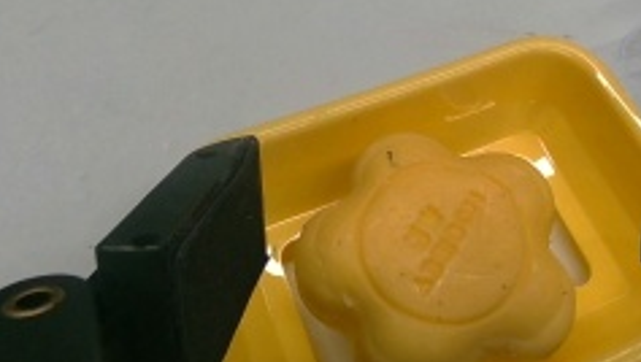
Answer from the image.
- Tell me how far it is between the surface at (325, 360) and the flower-shaped orange soap located at (439, 274). Answer in millimetres. A rough figure will do.
- 49 mm
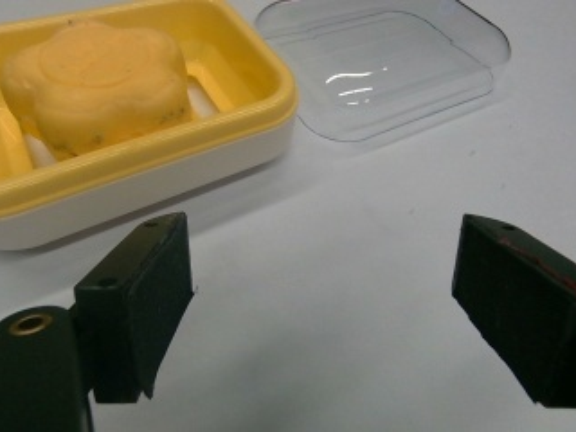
- Tell me how far it is between the yellow soap dish located at (96, 152) and the surface at (278, 159). Answer in millimetres. A rough figure will do.
- 79 mm
